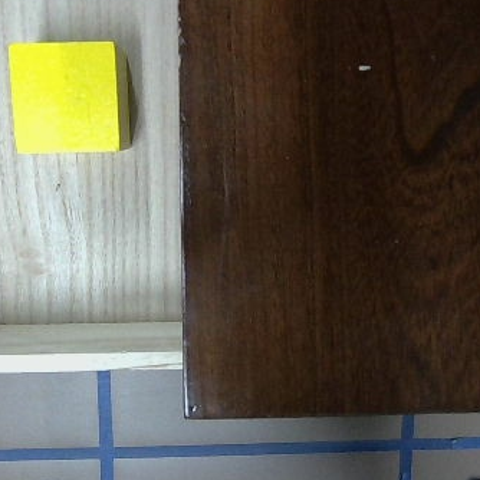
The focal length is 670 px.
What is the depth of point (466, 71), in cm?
27.4
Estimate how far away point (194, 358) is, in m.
0.292
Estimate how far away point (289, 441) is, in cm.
53.2
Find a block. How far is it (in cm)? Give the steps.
Position in the image: (68, 85)
Edges: (67, 41), (71, 150)
Apparent size = √((71 − 67)² + (150 − 41)²) = 109 px
Real size ≈ 4.9 cm
Distance = focal length × real size / apparent size = 670 × 4.9 / 109 = 30.1 cm
